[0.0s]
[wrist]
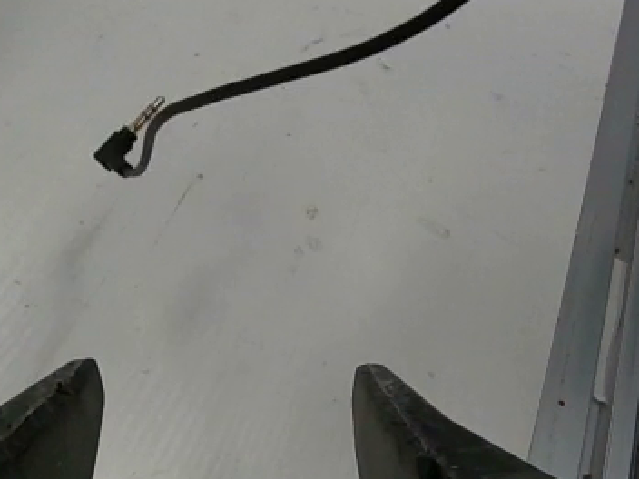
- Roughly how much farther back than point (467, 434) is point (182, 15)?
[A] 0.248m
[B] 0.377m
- [A]
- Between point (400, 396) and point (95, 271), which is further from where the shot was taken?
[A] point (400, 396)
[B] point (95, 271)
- [B]
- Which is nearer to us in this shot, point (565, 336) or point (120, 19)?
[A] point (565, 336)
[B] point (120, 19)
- [A]
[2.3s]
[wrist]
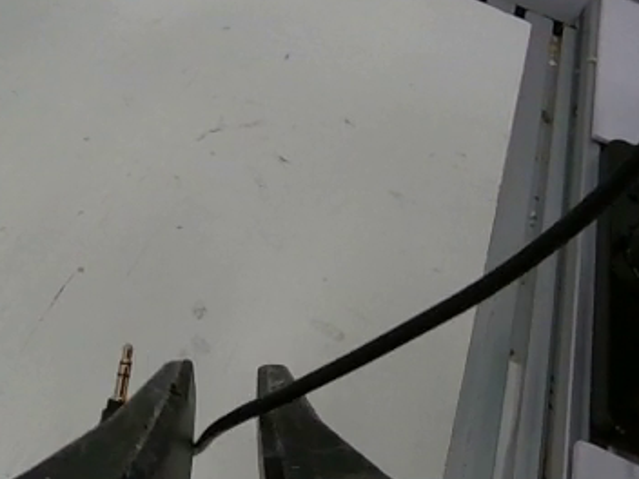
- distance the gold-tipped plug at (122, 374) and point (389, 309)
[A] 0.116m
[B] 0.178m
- [A]
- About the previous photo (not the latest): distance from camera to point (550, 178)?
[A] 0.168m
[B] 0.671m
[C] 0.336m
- [C]
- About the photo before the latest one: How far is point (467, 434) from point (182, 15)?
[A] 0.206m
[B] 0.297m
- [B]
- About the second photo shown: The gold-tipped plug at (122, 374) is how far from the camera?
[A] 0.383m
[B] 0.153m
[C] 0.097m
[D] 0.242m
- [D]
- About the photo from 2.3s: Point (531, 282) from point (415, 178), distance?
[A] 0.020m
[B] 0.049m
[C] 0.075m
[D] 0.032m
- [C]
